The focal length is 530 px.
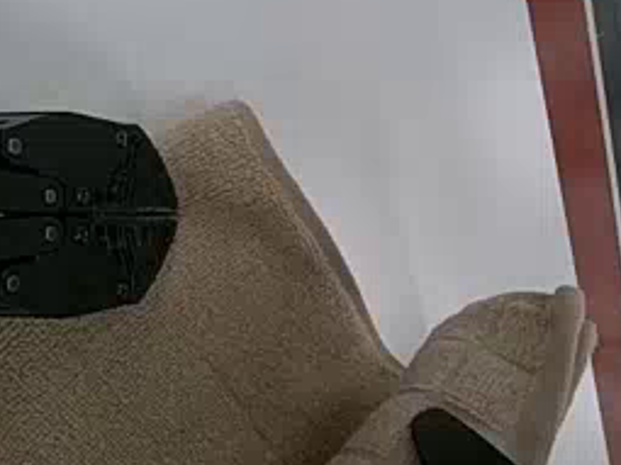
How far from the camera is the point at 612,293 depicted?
2.890 meters

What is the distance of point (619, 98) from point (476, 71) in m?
3.099

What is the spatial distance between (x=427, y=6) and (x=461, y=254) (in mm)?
167

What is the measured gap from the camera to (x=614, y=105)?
2828mm

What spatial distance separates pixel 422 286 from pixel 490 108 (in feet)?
0.479

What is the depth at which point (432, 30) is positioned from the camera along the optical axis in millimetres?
329

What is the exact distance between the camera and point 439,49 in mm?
335

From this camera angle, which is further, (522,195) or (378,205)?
(522,195)

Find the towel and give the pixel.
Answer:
[237,327]

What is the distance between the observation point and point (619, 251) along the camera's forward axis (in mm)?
2955

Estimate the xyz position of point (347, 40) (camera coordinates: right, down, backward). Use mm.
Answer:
(20, -105, -283)

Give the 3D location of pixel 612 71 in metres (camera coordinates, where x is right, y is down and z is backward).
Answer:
(1.692, -0.901, -2.791)

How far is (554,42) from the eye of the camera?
2260 mm

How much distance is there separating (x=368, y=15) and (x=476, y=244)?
17.7cm

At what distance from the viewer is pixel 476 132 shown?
14.44 inches

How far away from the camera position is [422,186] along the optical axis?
1.087 feet

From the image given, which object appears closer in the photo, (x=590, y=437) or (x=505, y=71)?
(x=505, y=71)
